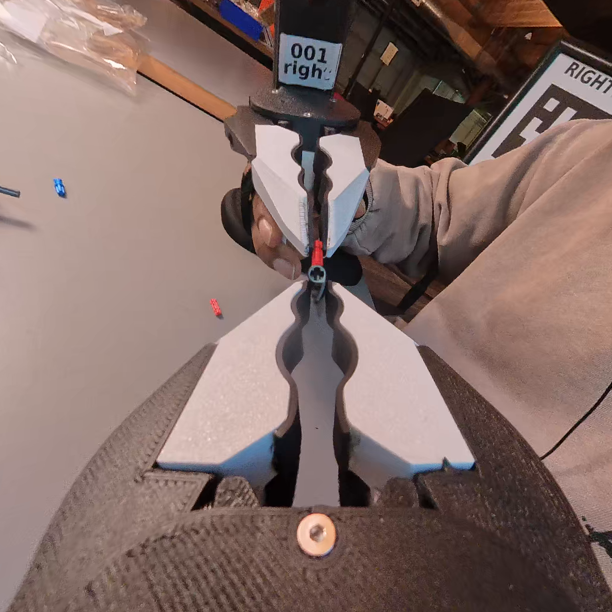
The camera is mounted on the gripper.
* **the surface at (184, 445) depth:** 6.8cm.
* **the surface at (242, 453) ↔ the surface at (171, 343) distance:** 16.1cm.
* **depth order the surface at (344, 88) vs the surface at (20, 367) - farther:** The surface at (344, 88).
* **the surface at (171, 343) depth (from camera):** 20.9cm.
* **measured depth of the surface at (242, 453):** 6.6cm.
